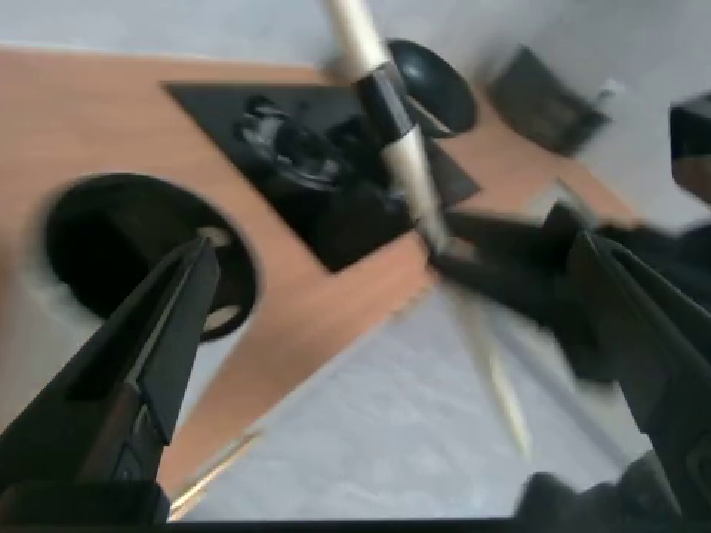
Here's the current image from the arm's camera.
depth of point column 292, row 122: 830 millimeters.
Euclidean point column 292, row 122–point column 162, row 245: 574 millimeters.
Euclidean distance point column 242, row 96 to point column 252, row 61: 138 millimeters.
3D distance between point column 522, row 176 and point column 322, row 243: 835 millimeters.
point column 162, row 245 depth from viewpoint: 305 millimeters.
